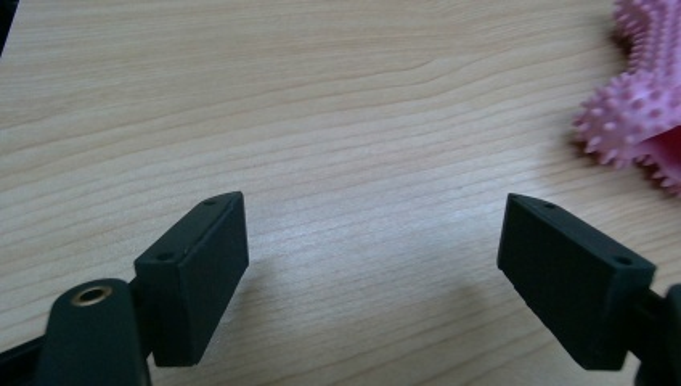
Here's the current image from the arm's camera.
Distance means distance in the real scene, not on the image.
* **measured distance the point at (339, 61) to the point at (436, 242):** 95 mm
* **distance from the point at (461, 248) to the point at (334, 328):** 51 mm
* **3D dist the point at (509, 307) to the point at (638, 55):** 128 mm
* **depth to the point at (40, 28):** 169 mm
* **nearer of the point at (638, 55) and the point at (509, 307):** the point at (509, 307)
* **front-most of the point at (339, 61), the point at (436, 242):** the point at (436, 242)
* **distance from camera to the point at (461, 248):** 121 mm
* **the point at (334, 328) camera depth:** 107 mm
